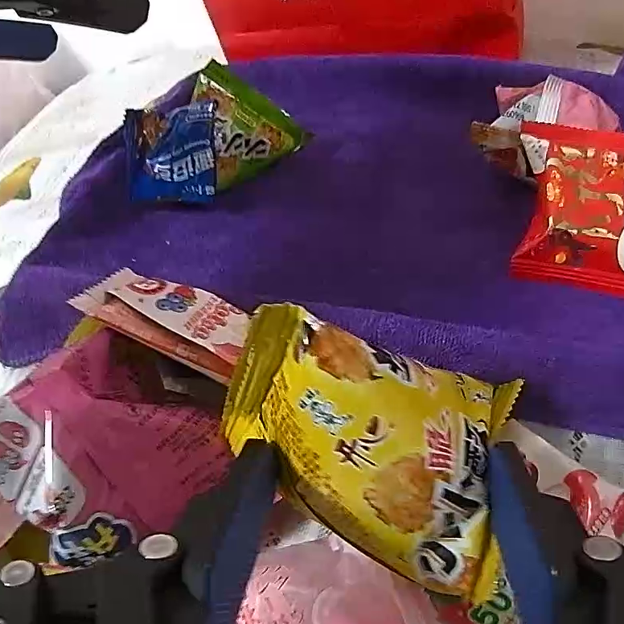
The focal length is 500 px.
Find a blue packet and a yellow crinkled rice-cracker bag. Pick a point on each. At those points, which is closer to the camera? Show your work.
Blue packet: at (171, 149), depth ≈ 22.0 cm
Yellow crinkled rice-cracker bag: at (381, 437), depth ≈ 10.9 cm
Depths: 10.9 < 22.0
Closer to the camera: yellow crinkled rice-cracker bag
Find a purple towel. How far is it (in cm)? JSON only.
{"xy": [386, 226], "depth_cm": 22.8}
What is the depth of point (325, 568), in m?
0.128
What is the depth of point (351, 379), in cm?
11.3
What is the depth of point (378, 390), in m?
0.114
